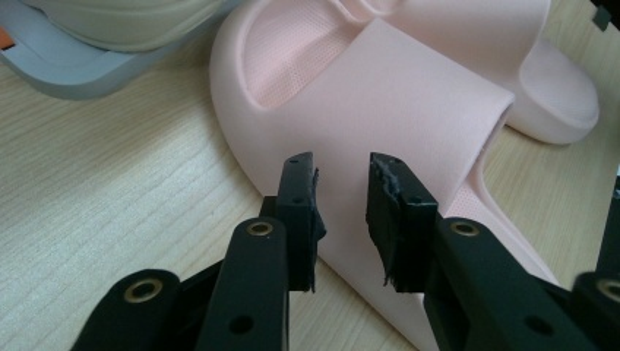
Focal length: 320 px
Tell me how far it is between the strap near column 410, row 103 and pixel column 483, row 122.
About 27mm.
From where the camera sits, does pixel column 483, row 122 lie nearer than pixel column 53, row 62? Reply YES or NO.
YES.
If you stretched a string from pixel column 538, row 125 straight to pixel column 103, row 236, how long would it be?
Roughly 308mm.
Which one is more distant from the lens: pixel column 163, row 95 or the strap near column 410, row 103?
Pixel column 163, row 95 is more distant.
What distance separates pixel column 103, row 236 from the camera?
Close to 132mm.
